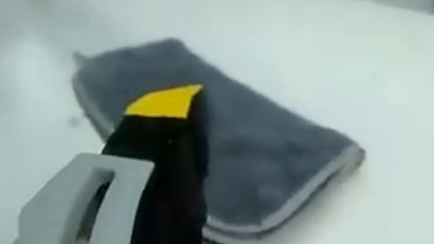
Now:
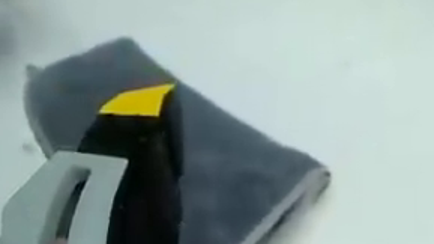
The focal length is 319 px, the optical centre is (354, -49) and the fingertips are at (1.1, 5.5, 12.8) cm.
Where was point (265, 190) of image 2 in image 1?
[307, 159]
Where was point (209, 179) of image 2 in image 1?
[257, 148]
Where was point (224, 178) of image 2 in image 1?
[270, 148]
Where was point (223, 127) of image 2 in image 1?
[264, 108]
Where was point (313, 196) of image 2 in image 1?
[350, 168]
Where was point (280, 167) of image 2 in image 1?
[319, 143]
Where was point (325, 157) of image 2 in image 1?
[359, 140]
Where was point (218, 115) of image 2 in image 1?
[259, 99]
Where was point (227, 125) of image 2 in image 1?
[269, 107]
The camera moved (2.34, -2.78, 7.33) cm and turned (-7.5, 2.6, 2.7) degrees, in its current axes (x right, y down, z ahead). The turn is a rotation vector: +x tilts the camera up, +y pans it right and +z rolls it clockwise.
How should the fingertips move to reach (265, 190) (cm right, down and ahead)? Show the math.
Match in image 1: (307, 159)
Lens distortion: too large to triangulate
Depth by eye ~ 18.5 cm
Right of the camera ~ -6.8 cm
Down from the camera ~ 18.1 cm
Offset = (right, down, depth) - fingertips = (-6.8, 18.1, 18.5) - (1.1, 5.5, 12.8) = (-7.9, 12.6, 5.7) cm
Between the fingers? no
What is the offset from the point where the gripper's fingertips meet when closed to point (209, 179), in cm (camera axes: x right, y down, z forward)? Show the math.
Match in image 1: (257, 148)
Lens distortion: too large to triangulate
Depth by eye ~ 18.0 cm
Right of the camera ~ -11.2 cm
Down from the camera ~ 17.6 cm
Offset = (right, down, depth) - fingertips = (-11.2, 17.6, 18.0) - (1.1, 5.5, 12.8) = (-12.3, 12.1, 5.2) cm
Between the fingers? no
